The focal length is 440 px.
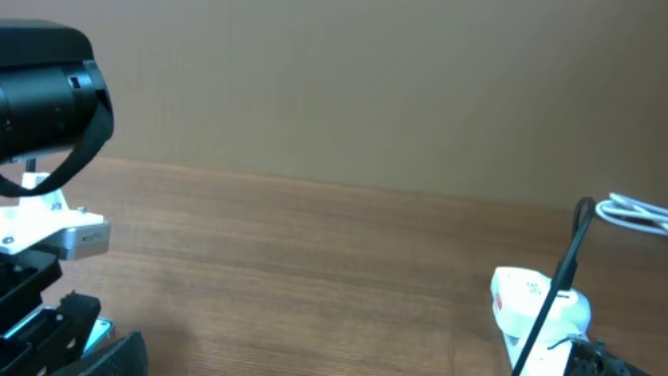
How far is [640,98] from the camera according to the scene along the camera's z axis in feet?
1.78

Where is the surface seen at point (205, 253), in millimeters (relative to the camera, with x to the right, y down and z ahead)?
(-132, 68, 455)

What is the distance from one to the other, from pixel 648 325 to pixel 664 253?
174 mm

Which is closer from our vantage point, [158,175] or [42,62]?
[42,62]

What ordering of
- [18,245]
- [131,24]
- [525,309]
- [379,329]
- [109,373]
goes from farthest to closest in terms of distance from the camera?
1. [131,24]
2. [379,329]
3. [525,309]
4. [18,245]
5. [109,373]

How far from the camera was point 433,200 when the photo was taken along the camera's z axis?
611mm

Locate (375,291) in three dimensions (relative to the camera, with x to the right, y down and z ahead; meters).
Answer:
(0.041, 0.099, 0.414)

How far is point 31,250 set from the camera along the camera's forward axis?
267 millimetres

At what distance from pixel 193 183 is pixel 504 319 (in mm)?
434

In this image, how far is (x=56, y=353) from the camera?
0.25 meters

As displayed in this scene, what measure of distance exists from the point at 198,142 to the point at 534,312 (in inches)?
19.95

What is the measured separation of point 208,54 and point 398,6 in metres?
0.26

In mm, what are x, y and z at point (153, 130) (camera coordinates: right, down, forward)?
(-263, -84, 650)

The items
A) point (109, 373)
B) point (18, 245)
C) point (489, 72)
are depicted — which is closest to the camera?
point (109, 373)

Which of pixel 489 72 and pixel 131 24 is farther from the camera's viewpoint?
pixel 131 24

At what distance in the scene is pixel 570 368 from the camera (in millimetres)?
89

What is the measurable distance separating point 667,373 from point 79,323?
0.44m

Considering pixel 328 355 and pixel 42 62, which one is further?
pixel 328 355

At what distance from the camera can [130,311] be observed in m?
0.37

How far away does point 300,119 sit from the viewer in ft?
2.02

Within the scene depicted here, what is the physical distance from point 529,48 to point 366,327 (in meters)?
0.41

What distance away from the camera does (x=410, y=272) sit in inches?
17.58

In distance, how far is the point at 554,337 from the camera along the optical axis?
31.8cm
